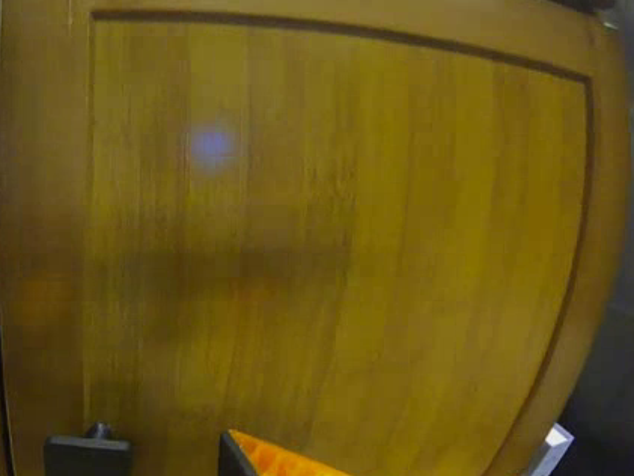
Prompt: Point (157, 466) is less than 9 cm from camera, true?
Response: No

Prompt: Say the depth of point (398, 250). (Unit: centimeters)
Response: It's about 17.3 cm away.

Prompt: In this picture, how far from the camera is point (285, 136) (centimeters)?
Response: 15.0 cm, roughly.

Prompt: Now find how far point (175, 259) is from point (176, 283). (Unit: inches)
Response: I get 0.4 in.

